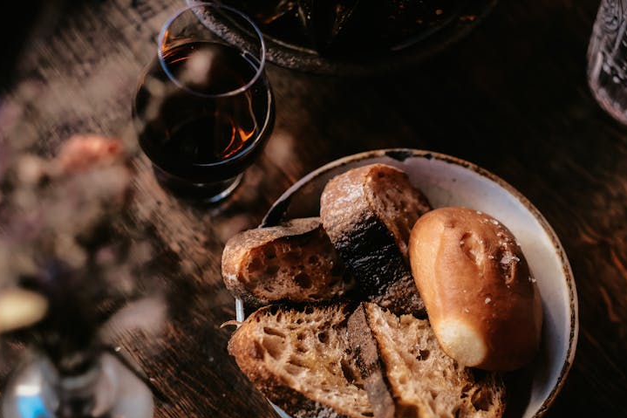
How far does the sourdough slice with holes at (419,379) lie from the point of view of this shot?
68.5 centimetres.
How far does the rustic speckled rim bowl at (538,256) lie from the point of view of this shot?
72.0 centimetres.
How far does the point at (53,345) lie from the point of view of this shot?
73.1 centimetres.
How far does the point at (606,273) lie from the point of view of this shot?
76.1 centimetres.
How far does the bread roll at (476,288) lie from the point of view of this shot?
67.0 centimetres.
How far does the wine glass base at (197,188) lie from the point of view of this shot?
78.0 centimetres.
